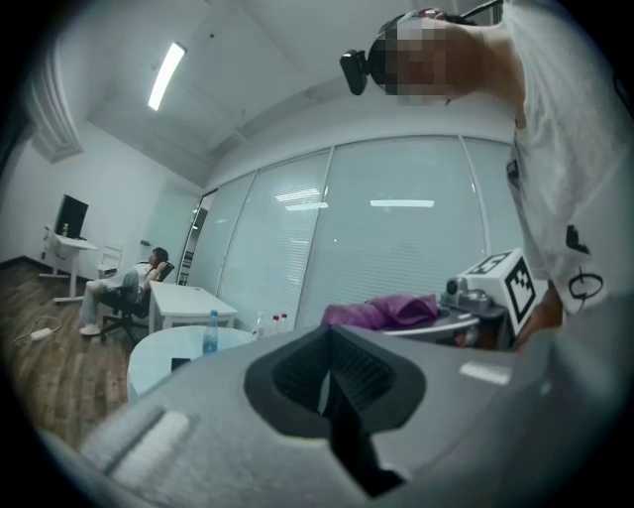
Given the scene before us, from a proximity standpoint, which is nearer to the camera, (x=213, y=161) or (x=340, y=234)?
(x=340, y=234)

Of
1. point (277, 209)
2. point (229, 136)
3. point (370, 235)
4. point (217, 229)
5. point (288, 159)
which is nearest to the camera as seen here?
point (370, 235)

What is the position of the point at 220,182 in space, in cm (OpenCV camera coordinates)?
(-191.2, -131.3, 234.7)

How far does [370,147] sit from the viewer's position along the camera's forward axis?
1117 mm

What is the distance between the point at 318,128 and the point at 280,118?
1.13 metres

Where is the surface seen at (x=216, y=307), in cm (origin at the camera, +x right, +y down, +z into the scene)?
(-89.9, 46.9, 107.6)

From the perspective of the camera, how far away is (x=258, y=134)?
7.393 ft

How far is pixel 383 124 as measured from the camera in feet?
3.63

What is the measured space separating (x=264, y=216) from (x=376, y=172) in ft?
3.63

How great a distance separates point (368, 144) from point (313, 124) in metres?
0.93

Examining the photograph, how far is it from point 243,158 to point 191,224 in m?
1.87

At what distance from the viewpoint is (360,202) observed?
1.02 m

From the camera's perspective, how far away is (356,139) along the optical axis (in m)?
1.17

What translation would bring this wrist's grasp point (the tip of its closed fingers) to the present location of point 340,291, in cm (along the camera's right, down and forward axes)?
(10.5, 19.3, 80.7)

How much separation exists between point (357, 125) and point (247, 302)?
203.0 centimetres

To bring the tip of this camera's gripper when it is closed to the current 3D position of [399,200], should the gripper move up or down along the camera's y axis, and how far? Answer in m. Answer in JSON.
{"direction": "up", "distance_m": 0.392}

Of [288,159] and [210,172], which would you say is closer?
[288,159]

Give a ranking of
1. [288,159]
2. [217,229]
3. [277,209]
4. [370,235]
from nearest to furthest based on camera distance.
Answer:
[370,235]
[277,209]
[288,159]
[217,229]

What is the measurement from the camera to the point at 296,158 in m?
1.50

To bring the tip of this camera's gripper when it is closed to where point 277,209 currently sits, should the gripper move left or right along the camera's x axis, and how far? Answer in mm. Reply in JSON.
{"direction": "left", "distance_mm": 434}

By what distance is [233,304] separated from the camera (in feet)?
4.34

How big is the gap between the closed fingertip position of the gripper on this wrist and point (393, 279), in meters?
0.81

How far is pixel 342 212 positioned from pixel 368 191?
24.3 cm

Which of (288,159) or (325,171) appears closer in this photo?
(325,171)

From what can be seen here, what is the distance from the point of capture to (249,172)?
1.88m

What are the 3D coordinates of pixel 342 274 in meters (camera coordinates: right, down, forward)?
(0.127, 0.143, 0.942)

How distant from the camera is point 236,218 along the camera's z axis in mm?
1693
